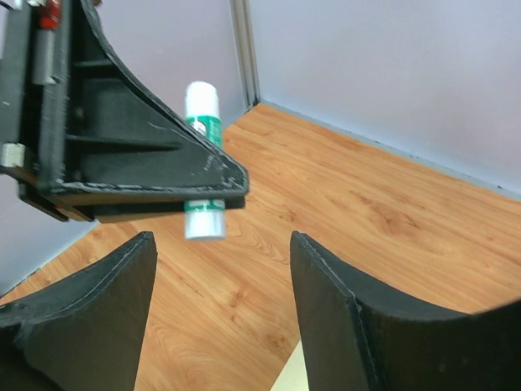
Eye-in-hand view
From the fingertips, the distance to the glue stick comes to 1.8 cm.
